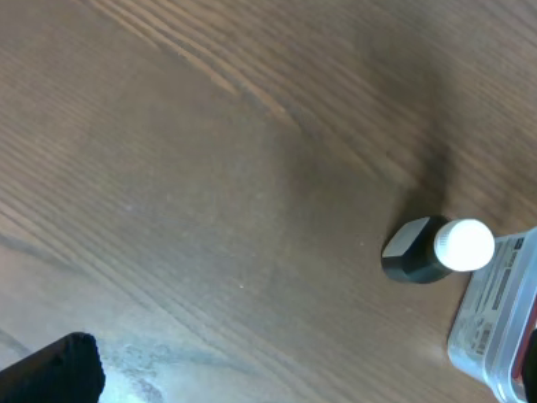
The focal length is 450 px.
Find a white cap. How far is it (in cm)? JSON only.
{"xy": [465, 237], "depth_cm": 25.6}
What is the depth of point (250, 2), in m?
0.387
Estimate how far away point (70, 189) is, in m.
0.342
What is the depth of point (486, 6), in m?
0.418
